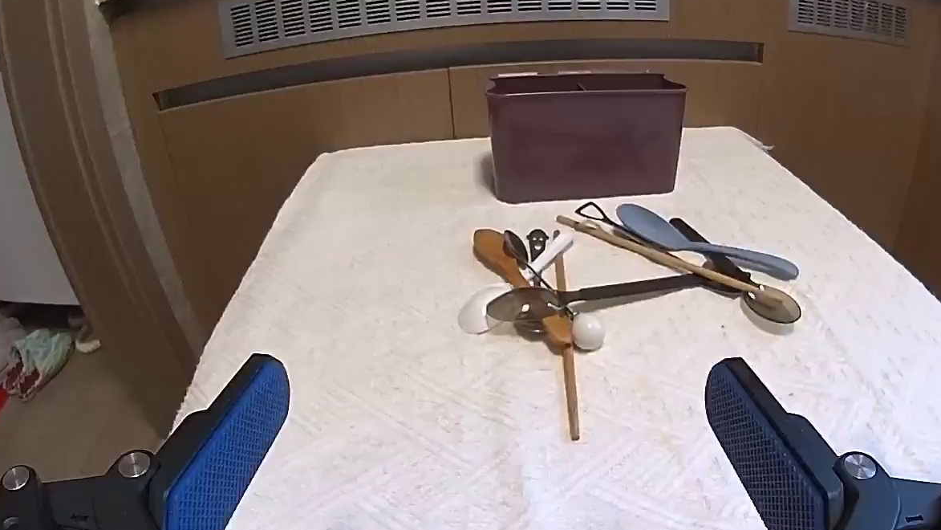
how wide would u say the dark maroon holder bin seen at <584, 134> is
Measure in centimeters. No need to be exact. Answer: 18cm
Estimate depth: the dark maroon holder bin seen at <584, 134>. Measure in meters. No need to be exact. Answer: 0.43m
